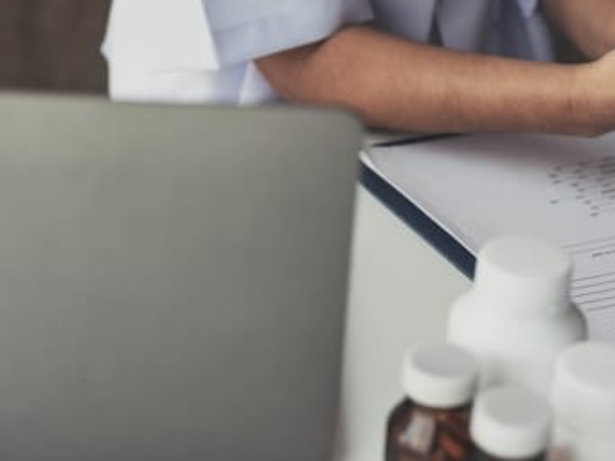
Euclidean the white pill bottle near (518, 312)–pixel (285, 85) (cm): 51.3
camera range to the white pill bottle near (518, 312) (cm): 96.7
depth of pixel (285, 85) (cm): 143.4
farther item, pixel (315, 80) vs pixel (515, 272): pixel (315, 80)
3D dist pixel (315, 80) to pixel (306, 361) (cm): 46.2
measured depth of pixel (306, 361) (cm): 97.6
